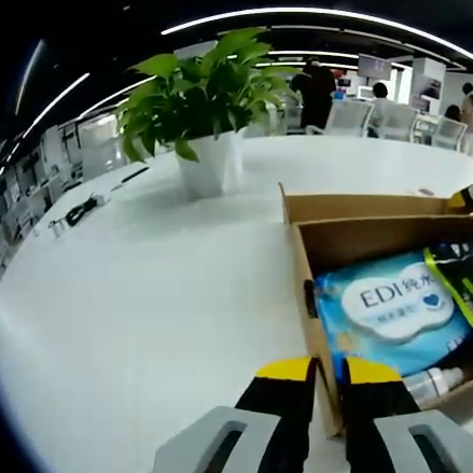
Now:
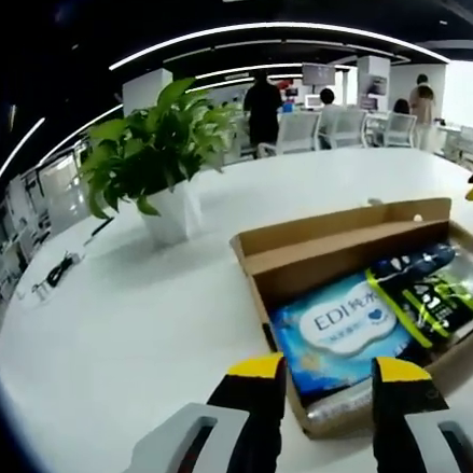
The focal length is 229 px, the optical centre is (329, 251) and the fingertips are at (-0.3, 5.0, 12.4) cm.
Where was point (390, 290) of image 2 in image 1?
[449, 276]
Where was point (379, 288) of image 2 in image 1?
[438, 271]
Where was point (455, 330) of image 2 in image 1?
out of view
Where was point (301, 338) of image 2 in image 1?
[342, 313]
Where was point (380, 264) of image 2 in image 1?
[439, 246]
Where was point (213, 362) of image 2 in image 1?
[243, 323]
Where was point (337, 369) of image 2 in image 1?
[380, 356]
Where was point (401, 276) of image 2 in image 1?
[460, 263]
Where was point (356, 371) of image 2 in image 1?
[401, 362]
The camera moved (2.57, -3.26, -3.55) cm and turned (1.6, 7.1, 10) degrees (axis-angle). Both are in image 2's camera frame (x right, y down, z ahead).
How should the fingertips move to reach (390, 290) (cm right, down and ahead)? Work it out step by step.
Match in image 1: (449, 276)
Lens distortion: too large to triangulate
Depth ≈ 24.5 cm
Right of the camera ≈ 6.8 cm
Down from the camera ≈ 4.4 cm
Offset = (right, down, depth) - fingertips = (6.8, 4.4, 24.5) - (-0.3, 5.0, 12.4) = (7.1, -0.6, 12.1) cm
Would closing now pinch that exact spot? no
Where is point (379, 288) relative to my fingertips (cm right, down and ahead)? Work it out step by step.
Match in image 1: (438, 271)
Lens distortion: too large to triangulate
Depth ≈ 24.9 cm
Right of the camera ≈ 5.7 cm
Down from the camera ≈ 4.1 cm
Offset = (right, down, depth) - fingertips = (5.7, 4.1, 24.9) - (-0.3, 5.0, 12.4) = (6.0, -0.9, 12.5) cm
Would closing now pinch that exact spot? no
